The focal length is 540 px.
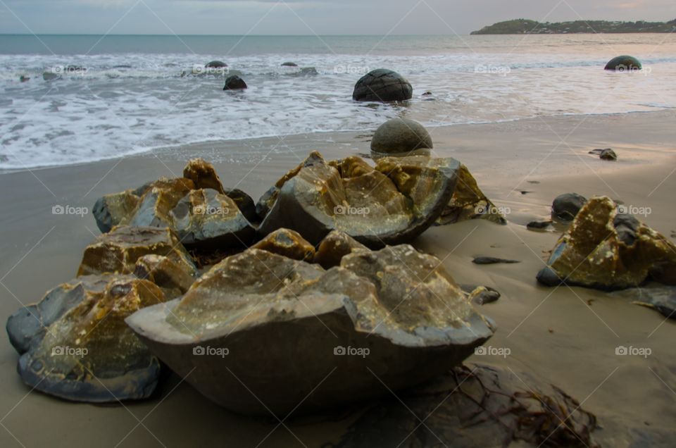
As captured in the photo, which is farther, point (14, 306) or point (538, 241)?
point (538, 241)

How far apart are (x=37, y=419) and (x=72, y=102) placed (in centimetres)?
964

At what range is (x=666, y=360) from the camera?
2.52 meters

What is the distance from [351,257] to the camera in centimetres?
243

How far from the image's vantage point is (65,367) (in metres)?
2.40

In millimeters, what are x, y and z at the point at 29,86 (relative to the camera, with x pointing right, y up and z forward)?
(-7563, 3379, 13227)

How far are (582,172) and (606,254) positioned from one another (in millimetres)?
3079

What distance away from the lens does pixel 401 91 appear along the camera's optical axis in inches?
480

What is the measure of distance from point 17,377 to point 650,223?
174 inches

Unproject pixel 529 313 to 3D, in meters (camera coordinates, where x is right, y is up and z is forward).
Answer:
(1.07, -0.50, 3.00)

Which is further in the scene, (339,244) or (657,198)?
(657,198)

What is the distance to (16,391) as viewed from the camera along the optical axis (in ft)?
7.83

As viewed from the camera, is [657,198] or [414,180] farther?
[657,198]

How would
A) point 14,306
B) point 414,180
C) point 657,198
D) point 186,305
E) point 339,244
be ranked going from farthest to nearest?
point 657,198 > point 414,180 > point 14,306 > point 339,244 > point 186,305

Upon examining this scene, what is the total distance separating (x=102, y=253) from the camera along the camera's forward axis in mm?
3203

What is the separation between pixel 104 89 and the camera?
13.2 meters

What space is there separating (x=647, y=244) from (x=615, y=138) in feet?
18.2

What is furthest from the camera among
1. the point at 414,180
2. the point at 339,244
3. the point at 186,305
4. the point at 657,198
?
the point at 657,198

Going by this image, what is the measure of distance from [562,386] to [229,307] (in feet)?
4.84

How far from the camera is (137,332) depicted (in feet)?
6.45

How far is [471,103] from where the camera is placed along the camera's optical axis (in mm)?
11914

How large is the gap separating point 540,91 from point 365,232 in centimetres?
1220

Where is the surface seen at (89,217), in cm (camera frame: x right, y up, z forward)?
(-216, 6, 468)
